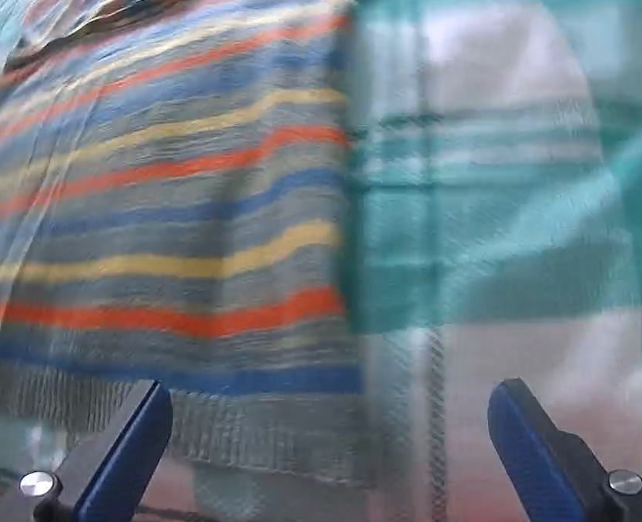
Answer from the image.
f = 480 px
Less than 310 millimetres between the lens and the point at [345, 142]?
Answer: yes
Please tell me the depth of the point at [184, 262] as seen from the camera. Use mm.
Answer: approx. 211 millimetres
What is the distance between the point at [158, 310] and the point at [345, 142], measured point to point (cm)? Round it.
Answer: approx. 11 centimetres
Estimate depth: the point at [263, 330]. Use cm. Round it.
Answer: approx. 18 centimetres
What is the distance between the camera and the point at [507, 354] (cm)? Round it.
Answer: approx. 15 centimetres
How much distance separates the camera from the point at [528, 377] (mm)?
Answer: approx. 145 millimetres
